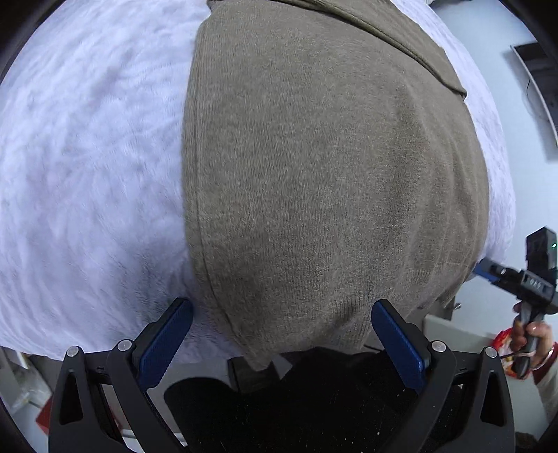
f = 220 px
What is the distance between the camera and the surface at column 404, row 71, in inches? 6.5 in.
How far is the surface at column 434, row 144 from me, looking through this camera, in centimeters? 16.9 cm.
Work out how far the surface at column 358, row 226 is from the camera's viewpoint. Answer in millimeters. 144 mm.
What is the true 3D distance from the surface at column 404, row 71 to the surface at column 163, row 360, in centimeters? 33.2 cm.
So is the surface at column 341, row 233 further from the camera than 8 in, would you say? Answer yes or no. No.
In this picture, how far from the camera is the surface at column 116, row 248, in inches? 3.9 in.
